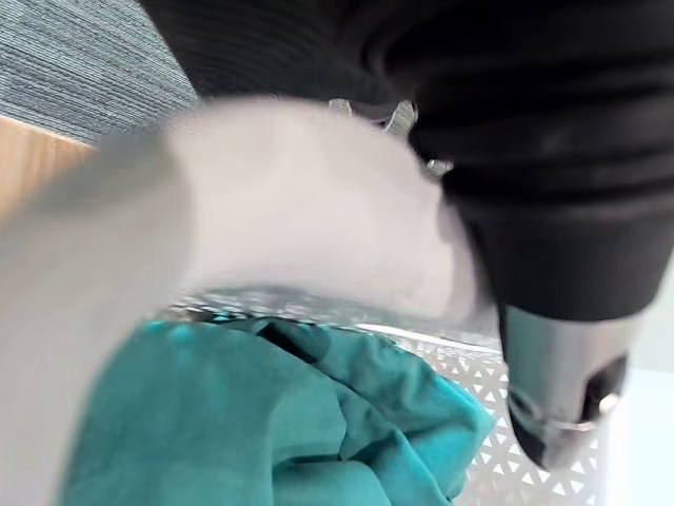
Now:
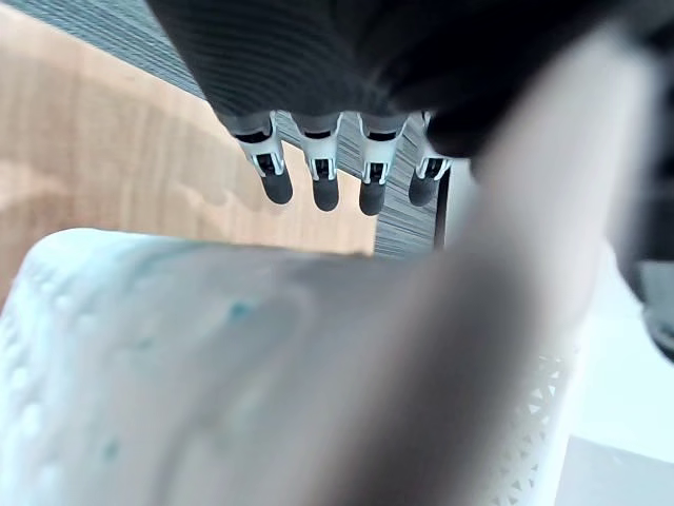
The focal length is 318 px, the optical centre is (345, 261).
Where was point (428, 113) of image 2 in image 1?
on the gripper
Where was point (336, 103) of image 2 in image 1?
on the gripper
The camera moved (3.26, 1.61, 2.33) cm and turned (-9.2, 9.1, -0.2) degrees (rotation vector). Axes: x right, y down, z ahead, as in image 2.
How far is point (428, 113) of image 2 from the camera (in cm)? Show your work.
Same point in image 1: it moves with the camera, so can't triangulate
Estimated depth: about 5.2 cm
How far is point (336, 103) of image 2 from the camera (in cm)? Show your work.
Same point in image 1: it moves with the camera, so can't triangulate
Estimated depth: about 6.2 cm
